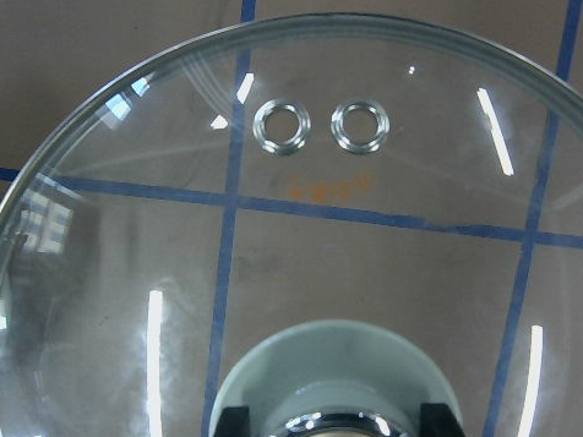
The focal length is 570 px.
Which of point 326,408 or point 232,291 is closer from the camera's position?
point 326,408

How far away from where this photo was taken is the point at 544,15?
0.413m

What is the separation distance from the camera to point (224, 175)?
1.328ft

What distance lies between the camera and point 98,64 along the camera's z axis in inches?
16.94

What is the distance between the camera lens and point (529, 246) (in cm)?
43.0

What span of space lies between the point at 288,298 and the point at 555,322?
0.197 metres

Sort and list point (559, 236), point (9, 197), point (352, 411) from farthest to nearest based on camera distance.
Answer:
point (559, 236) → point (9, 197) → point (352, 411)

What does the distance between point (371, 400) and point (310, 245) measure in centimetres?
31.7

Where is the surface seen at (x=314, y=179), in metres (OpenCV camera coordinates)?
(0.017, -0.029, 0.422)

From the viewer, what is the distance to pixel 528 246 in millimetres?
430

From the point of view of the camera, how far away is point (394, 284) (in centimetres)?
45.8

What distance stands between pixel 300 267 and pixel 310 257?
1.1 centimetres

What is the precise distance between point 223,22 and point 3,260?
0.292 metres

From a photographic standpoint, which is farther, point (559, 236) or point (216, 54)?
point (559, 236)

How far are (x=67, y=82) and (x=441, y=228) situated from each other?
310mm

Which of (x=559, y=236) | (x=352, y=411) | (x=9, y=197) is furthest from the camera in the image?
(x=559, y=236)

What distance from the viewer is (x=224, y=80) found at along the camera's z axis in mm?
187

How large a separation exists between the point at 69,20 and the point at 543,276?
40.2 centimetres

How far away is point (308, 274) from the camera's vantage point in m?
0.448

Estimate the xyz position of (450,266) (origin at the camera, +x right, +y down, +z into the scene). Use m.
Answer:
(0.127, 0.038, 0.453)

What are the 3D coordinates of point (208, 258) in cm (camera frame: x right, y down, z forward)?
(-6.0, 3.0, 41.4)

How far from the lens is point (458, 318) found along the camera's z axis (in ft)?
1.479
